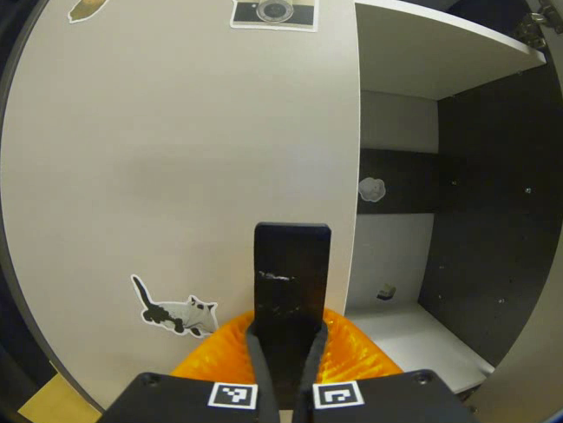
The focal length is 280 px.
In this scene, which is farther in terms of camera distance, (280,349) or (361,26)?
(361,26)

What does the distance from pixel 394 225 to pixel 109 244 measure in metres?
0.438

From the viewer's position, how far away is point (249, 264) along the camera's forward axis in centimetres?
14.8

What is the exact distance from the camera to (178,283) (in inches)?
5.87

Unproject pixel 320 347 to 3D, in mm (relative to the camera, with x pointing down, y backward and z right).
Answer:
(61, -97, 15)

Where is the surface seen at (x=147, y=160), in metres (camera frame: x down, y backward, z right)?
(-0.030, -0.136, -0.073)

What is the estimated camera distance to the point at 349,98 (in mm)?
134

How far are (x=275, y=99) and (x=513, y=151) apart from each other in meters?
0.313

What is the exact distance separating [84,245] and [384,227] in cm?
44.3

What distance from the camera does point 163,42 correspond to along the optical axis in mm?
123

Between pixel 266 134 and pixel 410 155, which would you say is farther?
pixel 410 155

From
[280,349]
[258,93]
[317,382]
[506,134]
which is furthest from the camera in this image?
[506,134]

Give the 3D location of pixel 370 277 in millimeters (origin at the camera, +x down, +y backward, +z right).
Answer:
(142, -484, 164)

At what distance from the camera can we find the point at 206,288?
15.0 cm

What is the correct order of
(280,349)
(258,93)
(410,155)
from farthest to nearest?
(410,155) > (258,93) > (280,349)

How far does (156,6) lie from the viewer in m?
0.117

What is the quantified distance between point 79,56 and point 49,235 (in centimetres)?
14.0

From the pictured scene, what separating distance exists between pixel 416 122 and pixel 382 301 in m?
0.388

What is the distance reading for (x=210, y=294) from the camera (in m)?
0.151

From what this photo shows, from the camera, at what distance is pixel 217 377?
0.257ft

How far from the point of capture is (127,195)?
0.139 m

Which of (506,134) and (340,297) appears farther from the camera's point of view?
(506,134)

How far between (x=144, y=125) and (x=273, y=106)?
0.072 metres
